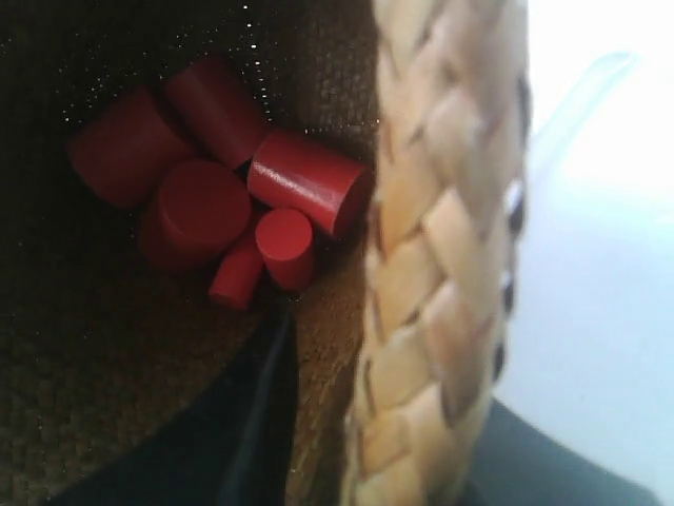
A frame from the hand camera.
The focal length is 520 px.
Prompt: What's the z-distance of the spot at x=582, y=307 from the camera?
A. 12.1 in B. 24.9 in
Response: A

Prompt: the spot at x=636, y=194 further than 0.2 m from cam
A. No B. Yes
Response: B

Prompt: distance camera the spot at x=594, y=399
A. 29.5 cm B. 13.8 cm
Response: A

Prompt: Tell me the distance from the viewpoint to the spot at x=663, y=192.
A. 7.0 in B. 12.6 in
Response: B

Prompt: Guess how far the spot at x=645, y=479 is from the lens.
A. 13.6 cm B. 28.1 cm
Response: B

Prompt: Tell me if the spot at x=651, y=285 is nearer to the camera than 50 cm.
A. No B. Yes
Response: B

